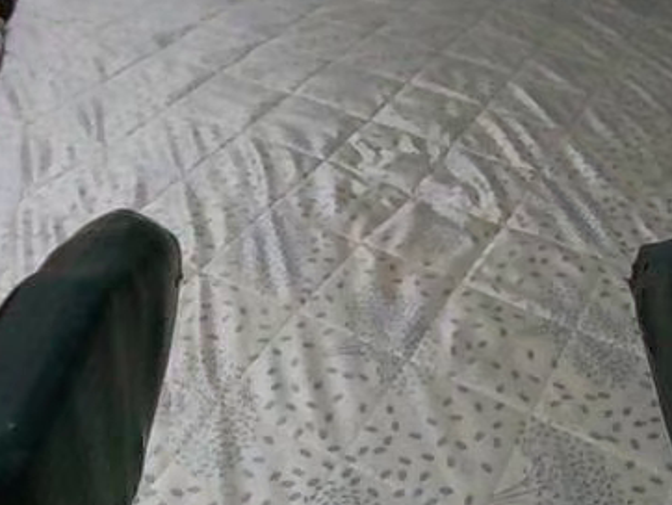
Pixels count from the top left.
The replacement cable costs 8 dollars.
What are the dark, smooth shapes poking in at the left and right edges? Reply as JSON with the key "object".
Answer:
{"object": "gripper fingers"}
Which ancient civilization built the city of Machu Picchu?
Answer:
Machu Picchu was built by the Inca civilization in the 15th century.
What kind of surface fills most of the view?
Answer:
Most of the view is filled by a pale, quilted fabric surface that looks like a mattress or bed cover.
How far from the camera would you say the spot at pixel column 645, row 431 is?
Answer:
21.0 inches, roughly.
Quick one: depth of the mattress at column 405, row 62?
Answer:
I'd say 35.9 inches.
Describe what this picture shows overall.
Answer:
The camera looks across a pale, wrinkled fabric with diagonal quilting lines and a printed pattern of small dark flecks. Part of the fabric is shiny where it catches the light. A dark gripper finger comes in from each side, and nothing is held between them.
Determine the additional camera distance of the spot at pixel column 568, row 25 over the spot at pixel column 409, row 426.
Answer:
The spot at pixel column 568, row 25 is farther by 19.4 inches.
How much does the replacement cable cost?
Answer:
The replacement cable costs 8 dollars.
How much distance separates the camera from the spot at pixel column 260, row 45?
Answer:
It's 36.3 inches away.
